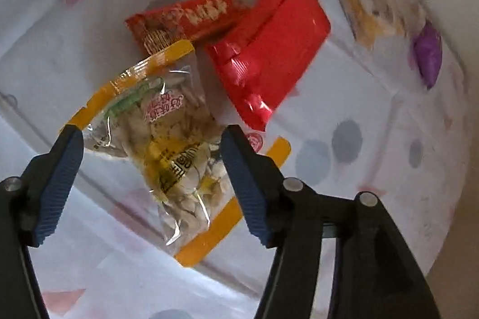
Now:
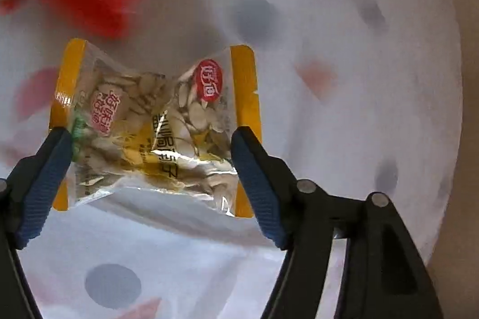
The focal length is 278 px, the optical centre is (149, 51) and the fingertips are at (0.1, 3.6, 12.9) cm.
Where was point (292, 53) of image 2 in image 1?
[362, 175]
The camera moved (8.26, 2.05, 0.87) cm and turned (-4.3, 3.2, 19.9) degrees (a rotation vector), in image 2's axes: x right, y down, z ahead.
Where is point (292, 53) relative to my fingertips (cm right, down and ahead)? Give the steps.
In image 1: (362, 175)
Lens distortion: too large to triangulate
Depth: about 14.5 cm
Right of the camera: about 8.3 cm
Down from the camera: about 0.1 cm
Offset = (right, down, depth) - fingertips = (8.3, 0.1, 14.5) - (0.1, 3.6, 12.9) = (8.2, -3.5, 1.6) cm
Would closing now pinch that exact spot? no
